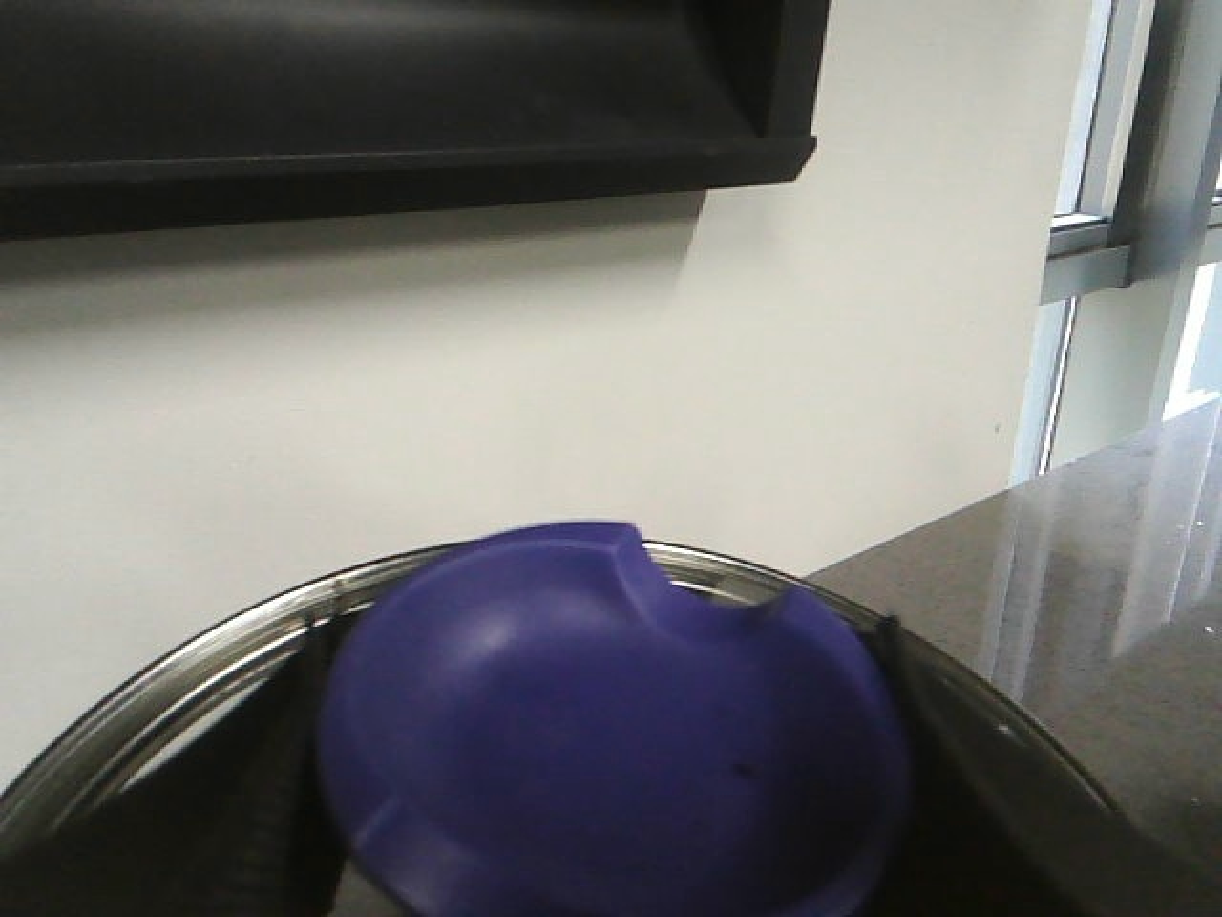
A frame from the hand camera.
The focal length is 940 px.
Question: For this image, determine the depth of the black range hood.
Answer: I'd estimate 297 millimetres.

